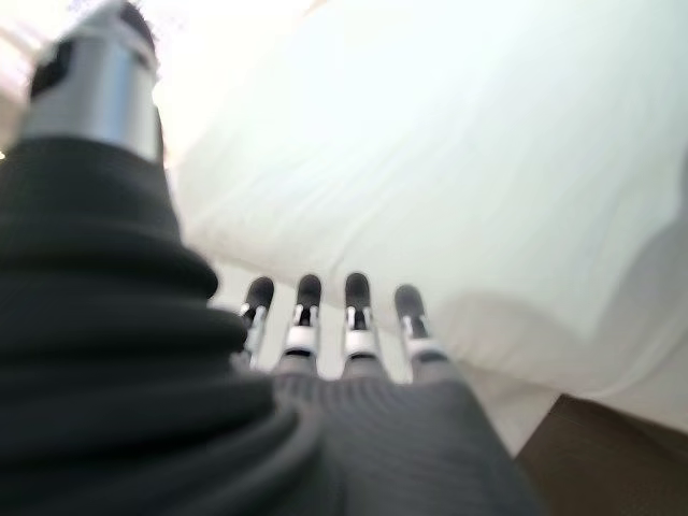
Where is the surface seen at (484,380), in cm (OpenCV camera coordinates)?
(17.7, 15.7, 37.6)

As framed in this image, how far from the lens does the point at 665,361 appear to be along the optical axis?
10.63 inches

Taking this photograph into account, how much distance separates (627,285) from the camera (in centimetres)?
28.3

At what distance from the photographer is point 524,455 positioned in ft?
1.30

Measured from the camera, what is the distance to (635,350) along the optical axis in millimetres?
276

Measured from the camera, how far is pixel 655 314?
27.3 cm

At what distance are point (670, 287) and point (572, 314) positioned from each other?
0.227 ft

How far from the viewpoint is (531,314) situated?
305 millimetres

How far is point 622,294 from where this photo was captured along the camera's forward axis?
282mm

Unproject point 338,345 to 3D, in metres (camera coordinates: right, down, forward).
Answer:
(0.022, 0.145, 0.447)

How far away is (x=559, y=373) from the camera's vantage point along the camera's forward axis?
305 mm

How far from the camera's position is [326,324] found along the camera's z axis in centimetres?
47.2

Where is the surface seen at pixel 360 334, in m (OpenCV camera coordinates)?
(0.017, 0.042, 0.145)
